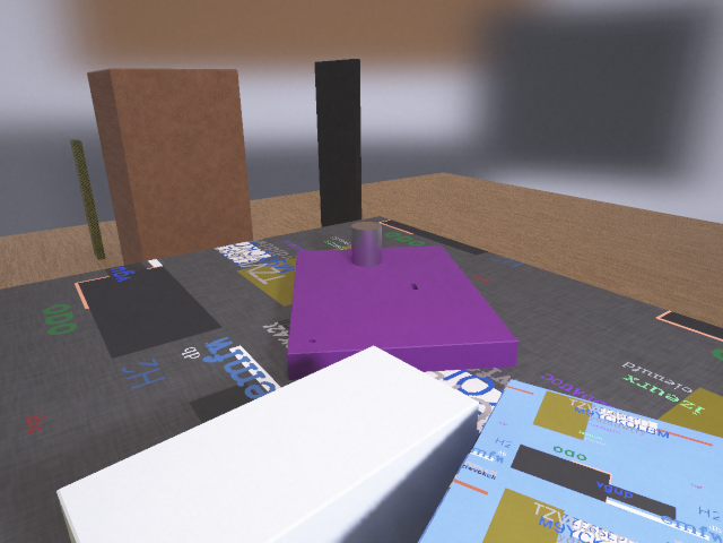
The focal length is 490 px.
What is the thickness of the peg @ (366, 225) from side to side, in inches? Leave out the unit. 1.1
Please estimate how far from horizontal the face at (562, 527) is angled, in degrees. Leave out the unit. 0
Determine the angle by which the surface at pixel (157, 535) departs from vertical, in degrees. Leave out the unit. 90
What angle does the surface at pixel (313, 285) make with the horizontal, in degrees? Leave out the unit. 0
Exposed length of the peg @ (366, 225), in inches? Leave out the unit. 1.3
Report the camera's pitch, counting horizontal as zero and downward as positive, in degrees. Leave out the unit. 21
